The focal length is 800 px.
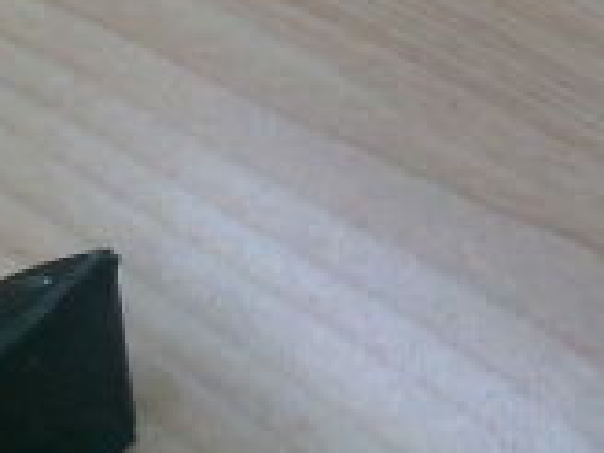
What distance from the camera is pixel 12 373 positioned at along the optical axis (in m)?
0.070

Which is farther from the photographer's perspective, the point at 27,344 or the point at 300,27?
the point at 300,27

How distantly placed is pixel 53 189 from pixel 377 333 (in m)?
0.050

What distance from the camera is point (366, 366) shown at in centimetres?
10.1

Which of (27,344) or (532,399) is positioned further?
(532,399)

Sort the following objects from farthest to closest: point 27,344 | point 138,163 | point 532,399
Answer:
point 138,163 > point 532,399 > point 27,344

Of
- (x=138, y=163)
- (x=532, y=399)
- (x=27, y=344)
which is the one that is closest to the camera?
(x=27, y=344)

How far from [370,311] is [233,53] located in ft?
0.157

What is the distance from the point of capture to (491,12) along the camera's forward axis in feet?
0.412

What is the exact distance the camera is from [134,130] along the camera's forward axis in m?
0.122

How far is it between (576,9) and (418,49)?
0.027 meters

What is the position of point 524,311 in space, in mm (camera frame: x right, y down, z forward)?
(29, 11, 101)

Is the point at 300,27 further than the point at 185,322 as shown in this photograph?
Yes

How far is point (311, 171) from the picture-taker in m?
0.115

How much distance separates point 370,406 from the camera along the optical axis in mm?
98

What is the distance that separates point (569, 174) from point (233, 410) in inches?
2.19

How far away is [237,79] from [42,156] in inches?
1.17

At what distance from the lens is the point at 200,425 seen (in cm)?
10.0

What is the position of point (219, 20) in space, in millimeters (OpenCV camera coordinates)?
(-12, -33, 130)

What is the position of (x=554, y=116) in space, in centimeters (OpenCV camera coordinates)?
(3.8, -1.6, 11.5)

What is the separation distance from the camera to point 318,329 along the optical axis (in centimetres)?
10.4

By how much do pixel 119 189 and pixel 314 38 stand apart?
37 mm

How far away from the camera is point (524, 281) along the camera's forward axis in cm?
10.3
